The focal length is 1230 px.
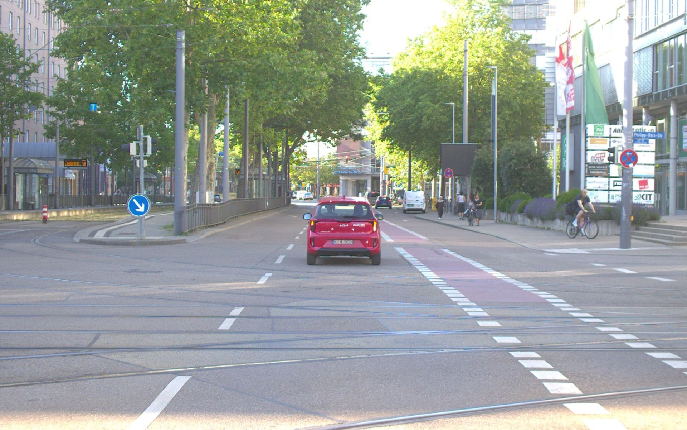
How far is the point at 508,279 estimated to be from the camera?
23.4 meters

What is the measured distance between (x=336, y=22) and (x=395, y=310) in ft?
176

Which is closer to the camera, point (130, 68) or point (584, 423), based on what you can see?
point (584, 423)

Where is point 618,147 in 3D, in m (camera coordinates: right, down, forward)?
(10.44, -2.35, 46.21)

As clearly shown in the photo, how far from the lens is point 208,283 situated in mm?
20949

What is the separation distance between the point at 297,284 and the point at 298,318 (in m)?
5.60

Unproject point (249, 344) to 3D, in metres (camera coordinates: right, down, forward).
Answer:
(-0.95, 1.37, 12.65)

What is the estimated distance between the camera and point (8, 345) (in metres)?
12.3

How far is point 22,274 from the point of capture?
888 inches

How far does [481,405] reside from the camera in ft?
30.0

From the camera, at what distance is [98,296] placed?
18.0m

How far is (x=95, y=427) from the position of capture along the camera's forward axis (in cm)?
809

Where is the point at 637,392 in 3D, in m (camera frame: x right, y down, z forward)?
(2.41, 1.46, 9.95)

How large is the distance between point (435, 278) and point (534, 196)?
42722mm

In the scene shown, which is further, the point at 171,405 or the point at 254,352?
the point at 254,352

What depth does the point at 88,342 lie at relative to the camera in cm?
1259

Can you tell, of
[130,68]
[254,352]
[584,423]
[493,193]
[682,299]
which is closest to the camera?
[584,423]

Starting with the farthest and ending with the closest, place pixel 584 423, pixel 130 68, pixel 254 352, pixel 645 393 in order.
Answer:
pixel 130 68, pixel 254 352, pixel 645 393, pixel 584 423

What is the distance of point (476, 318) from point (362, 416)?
7272 millimetres

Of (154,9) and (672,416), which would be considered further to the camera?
(154,9)

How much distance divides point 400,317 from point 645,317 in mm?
3287

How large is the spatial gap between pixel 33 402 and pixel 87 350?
117 inches

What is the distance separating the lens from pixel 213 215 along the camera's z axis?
1786 inches
